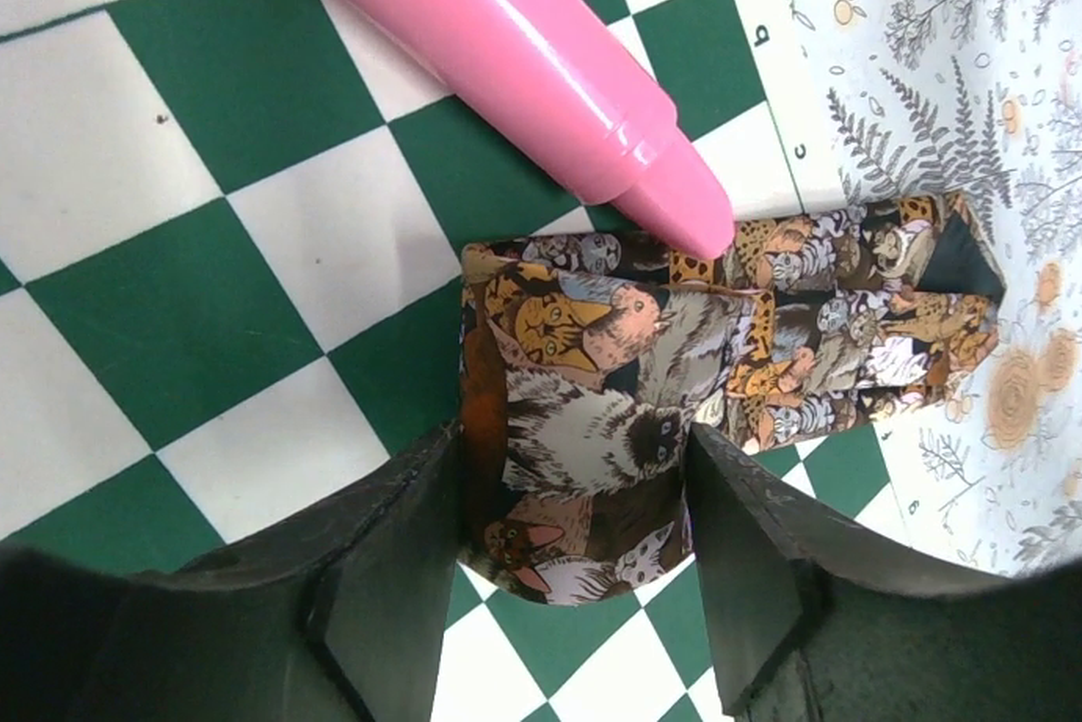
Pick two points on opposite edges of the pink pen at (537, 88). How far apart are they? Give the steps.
True span ≈ 3.0 cm
Edges: (501, 131), (598, 18)
Span in the image = sqrt((598 - 501)^2 + (131 - 18)^2) = 149 px
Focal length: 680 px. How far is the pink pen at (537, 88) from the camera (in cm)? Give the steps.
Distance from the camera = focal length * true span / span in the image = 680 * 3.0 / 149 = 13.7 cm
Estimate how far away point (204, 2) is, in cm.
12.8
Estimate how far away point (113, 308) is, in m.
0.125
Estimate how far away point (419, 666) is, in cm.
10.2
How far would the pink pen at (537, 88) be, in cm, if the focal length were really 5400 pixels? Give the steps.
Distance from the camera = focal length * true span / span in the image = 5400 * 3.0 / 149 = 108.7 cm
